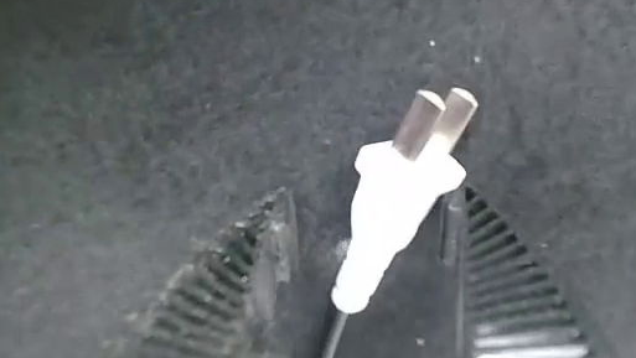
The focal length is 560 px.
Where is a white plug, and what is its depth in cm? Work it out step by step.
Position in the image: (409, 171)
Edge pixels: (355, 163), (425, 217)
Span in the image = √((425 − 355)² + (217 − 163)²) = 88 px
True span ≈ 1.8 cm
Depth = focal length × true span / span in the image = 560 × 1.8 / 88 = 11.5 cm
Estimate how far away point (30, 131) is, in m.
0.104
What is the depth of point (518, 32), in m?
0.119
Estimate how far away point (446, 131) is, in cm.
11.6
